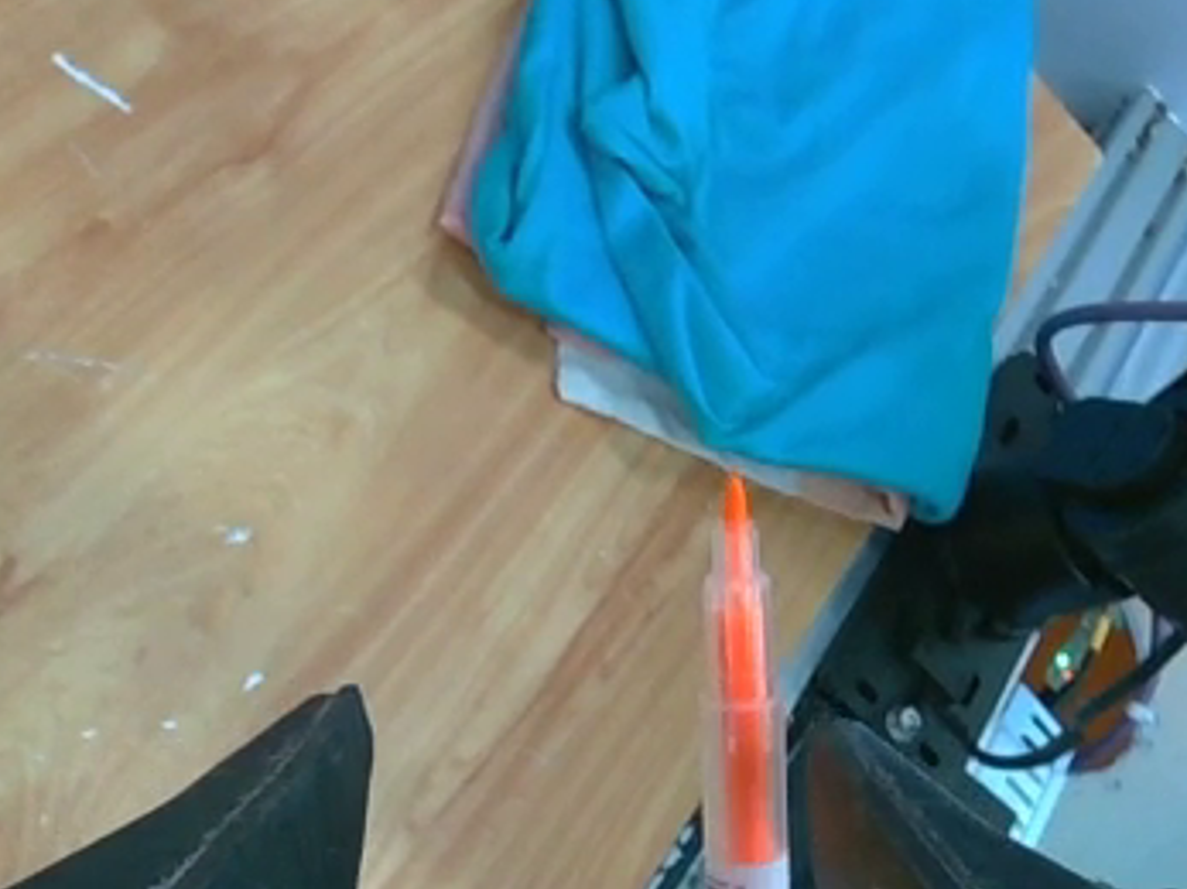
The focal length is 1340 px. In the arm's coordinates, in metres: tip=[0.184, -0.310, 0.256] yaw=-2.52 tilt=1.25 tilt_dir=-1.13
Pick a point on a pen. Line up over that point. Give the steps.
Pen: at (747, 859)
Going straight down, the gripper lands at: (144, 884)
Error right in the image: about 0.021 m
Error up in the image: about -0.013 m
Image right, in the arm's axes = (cos(yaw), sin(yaw)) = (cos(-2.52), sin(-2.52)) = (-0.813, -0.582)
Image up, in the arm's axes = (-sin(yaw), cos(yaw)) = (0.582, -0.813)
Move = error right * image right + error up * image up = 0.021 * (-0.813, -0.582) + (-0.013) * (0.582, -0.813) = (-0.025, -0.002) m
Target = tip + move = (0.184, -0.310) + (-0.025, -0.002) = (0.159, -0.312) m
Distance to move = sqrt((-0.025)^2 + (-0.002)^2) = 0.025 m
Lined up before moving (within 0.02 m)? 0.025 >= 0.02, so no
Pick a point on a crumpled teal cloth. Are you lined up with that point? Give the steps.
Crumpled teal cloth: at (774, 107)
Going straight down, the gripper lands at: (144, 884)
Error right in the image: about 0.187 m
Error up in the image: about 0.298 m
Image right, in the arm's axes = (cos(yaw), sin(yaw)) = (cos(-2.52), sin(-2.52)) = (-0.813, -0.582)
Image up, in the arm's axes = (-sin(yaw), cos(yaw)) = (0.582, -0.813)
Move = error right * image right + error up * image up = 0.187 * (-0.813, -0.582) + 0.298 * (0.582, -0.813) = (0.021, -0.351) m
Target = tip + move = (0.184, -0.310) + (0.021, -0.351) = (0.205, -0.661) m
Distance to move = sqrt(0.021^2 + (-0.351)^2) = 0.352 m
Lined up (within 0.02 m)? 0.352 >= 0.02, so no
